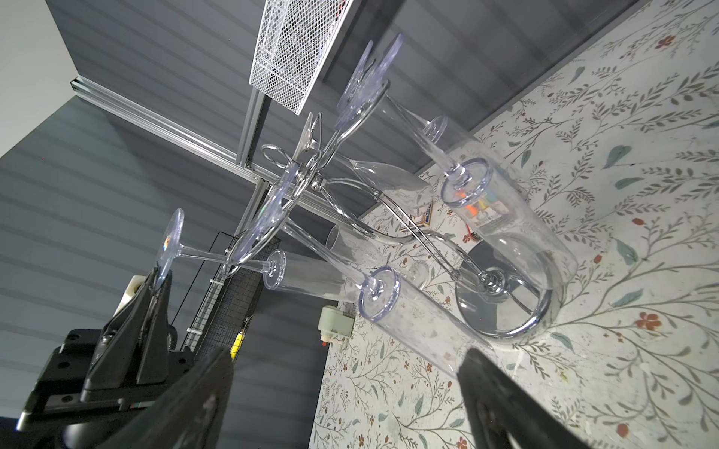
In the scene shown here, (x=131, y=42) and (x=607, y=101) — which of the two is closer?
(x=607, y=101)

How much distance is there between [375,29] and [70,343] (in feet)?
1.903

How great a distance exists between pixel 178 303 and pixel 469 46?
873 mm

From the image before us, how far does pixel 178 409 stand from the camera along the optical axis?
0.063 m

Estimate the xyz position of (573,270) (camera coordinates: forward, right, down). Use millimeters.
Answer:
(295, 268, 56)

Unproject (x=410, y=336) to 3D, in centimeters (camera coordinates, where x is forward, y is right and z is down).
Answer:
(20.0, 5.1, 8.8)

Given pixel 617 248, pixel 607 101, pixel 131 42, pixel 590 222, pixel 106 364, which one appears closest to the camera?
pixel 106 364

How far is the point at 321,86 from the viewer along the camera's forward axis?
1.944ft

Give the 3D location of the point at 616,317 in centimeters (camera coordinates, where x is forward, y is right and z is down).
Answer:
(25.4, 27.3, 9.3)

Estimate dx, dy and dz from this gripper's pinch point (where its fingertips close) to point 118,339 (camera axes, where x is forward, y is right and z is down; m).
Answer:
(0.094, -0.170, 0.035)

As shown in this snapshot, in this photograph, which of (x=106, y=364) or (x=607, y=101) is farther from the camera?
(x=607, y=101)

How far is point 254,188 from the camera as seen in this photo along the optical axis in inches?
35.26

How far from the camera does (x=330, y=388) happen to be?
0.675 metres

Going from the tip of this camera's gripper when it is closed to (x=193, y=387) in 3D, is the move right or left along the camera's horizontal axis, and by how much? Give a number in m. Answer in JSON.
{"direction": "left", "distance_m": 0.041}

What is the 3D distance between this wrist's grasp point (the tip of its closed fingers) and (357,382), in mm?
578

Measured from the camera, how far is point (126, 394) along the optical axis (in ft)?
0.623

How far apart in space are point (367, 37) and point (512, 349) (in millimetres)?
543

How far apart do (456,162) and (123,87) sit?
95.4 cm

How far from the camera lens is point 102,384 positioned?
181 millimetres

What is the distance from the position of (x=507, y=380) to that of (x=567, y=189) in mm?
374

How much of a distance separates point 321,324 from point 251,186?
507mm

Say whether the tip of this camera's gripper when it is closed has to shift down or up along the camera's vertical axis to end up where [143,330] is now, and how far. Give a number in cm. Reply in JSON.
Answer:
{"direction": "down", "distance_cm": 3.4}

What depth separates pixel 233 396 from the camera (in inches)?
26.25

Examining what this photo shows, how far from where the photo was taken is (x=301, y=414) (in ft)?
2.383

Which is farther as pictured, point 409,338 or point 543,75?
point 543,75

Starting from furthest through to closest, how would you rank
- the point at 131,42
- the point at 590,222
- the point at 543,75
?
the point at 131,42 → the point at 543,75 → the point at 590,222

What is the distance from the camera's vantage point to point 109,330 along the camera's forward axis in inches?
8.46
